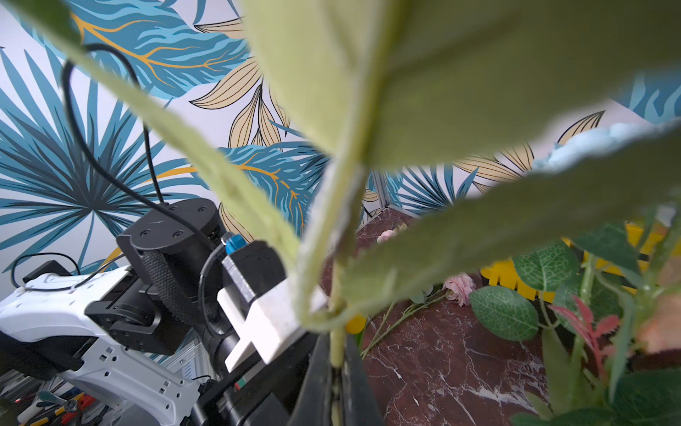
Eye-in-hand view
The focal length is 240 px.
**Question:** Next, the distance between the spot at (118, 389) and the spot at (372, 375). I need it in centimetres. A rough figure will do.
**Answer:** approximately 45 cm

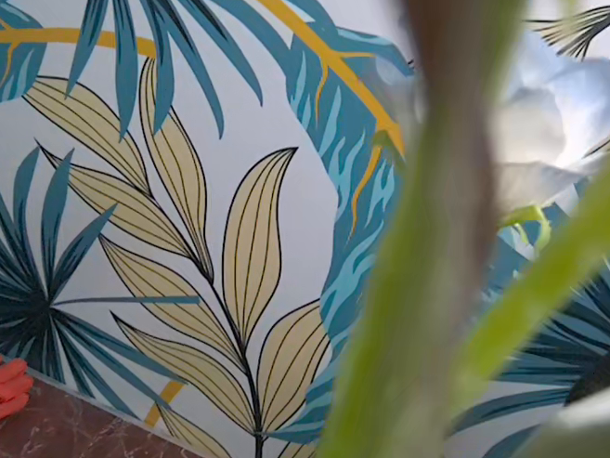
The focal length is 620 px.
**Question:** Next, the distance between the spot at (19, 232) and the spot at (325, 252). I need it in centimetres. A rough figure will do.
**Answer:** approximately 37 cm

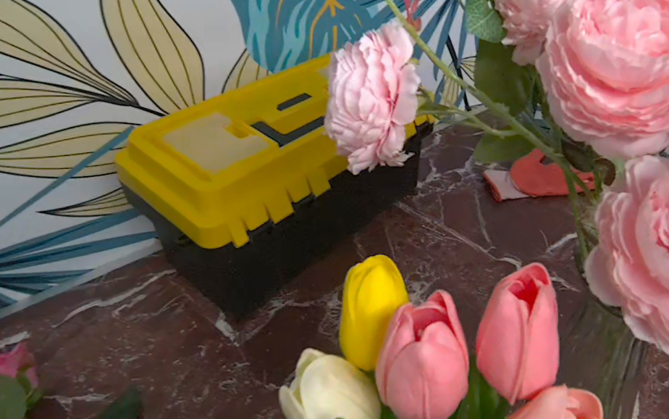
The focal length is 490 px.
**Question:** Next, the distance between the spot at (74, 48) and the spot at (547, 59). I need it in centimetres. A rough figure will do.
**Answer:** approximately 54 cm

